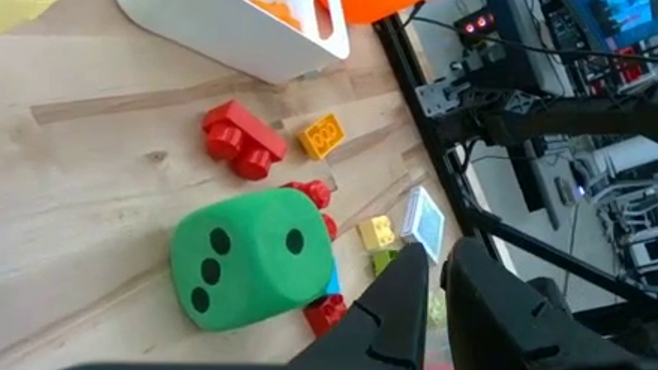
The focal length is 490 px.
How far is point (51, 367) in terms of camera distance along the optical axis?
10.58 inches

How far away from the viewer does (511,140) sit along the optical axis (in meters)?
0.681

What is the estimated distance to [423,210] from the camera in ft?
2.089

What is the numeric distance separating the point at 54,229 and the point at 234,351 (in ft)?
0.468

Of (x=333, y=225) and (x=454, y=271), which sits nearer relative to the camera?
(x=454, y=271)

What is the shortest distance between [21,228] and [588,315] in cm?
73.3

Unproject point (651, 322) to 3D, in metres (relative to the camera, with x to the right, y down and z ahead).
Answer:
(0.256, 0.110, 0.357)

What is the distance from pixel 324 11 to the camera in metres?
0.500

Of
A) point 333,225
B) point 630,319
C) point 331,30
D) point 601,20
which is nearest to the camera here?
point 333,225

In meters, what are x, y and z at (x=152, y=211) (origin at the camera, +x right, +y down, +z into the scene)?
(-0.117, 0.018, 0.343)

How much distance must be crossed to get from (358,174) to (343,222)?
79 millimetres

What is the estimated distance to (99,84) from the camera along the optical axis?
1.128ft

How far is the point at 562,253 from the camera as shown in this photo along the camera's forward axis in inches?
27.69

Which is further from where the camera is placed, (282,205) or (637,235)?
(637,235)

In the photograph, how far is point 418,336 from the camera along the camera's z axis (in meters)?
0.066

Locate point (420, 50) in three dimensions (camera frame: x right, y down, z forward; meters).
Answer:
(0.164, -0.240, 0.844)

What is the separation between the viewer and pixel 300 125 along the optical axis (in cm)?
51.2

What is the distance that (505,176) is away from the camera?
115.5 centimetres

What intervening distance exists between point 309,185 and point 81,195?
18.2 centimetres

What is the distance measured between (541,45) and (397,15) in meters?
0.599

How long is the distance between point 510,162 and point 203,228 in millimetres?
987

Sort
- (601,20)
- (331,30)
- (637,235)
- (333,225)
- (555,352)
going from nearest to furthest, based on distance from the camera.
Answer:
(555,352) → (333,225) → (331,30) → (601,20) → (637,235)

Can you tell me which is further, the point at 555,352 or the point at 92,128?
the point at 92,128
